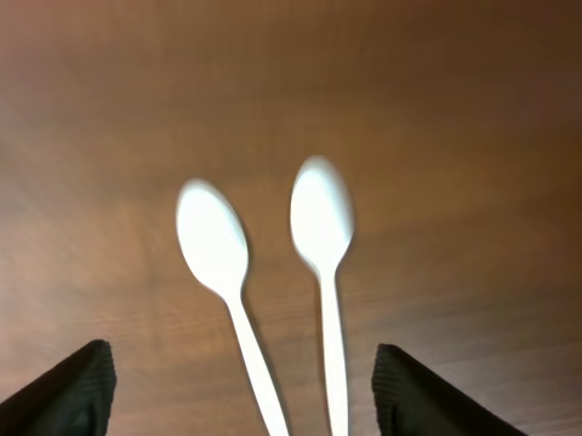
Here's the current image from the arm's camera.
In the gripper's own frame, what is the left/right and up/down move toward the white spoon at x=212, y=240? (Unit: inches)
0.7 in to the left, then 1.3 in down
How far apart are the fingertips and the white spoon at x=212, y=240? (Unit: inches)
5.1 in
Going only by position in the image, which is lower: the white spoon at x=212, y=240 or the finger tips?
the finger tips
